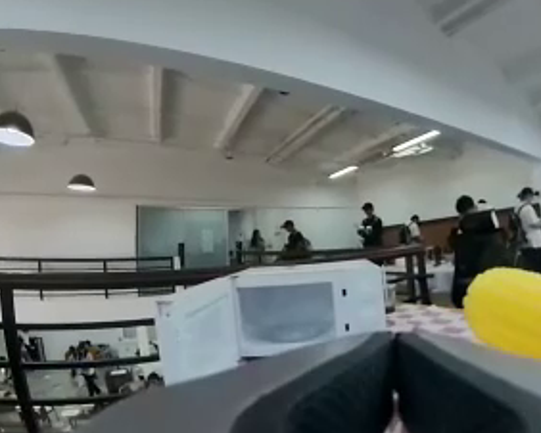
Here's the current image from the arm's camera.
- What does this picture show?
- A gripper's dark jaws are in front of a table in a large white room with railings, lamps and several people in the background.
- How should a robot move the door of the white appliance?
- Push or pull it gently near its free edge, letting it swing on its hinge.
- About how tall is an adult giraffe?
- An adult giraffe is usually about 4.5 to 5.5 metres tall.
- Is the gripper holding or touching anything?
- Nothing that can be seen.
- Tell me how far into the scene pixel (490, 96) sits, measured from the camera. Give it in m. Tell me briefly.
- 2.70 metres from the camera.
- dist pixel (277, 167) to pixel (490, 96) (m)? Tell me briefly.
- approx 4.61 metres
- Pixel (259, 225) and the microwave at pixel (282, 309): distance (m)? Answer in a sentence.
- I'd say 5.41 metres.
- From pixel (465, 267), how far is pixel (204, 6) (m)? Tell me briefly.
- Somewhere around 2.45 metres.
